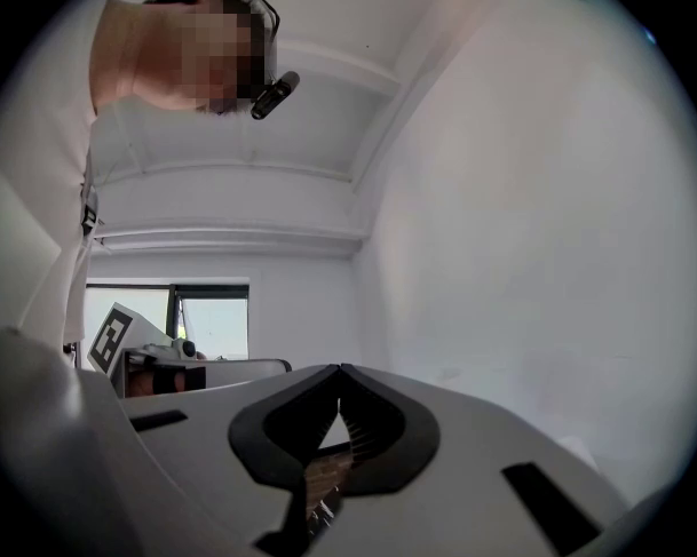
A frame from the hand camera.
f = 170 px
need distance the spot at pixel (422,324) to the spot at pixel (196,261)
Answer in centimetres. 198.3 centimetres.
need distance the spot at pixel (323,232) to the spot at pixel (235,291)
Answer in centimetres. 114.2 centimetres.
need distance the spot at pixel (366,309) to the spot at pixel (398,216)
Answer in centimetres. 86.2 centimetres.
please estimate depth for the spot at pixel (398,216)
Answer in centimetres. 114.0 centimetres.
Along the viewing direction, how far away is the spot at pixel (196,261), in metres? 1.338 metres.
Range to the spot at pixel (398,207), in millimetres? 1133 millimetres.
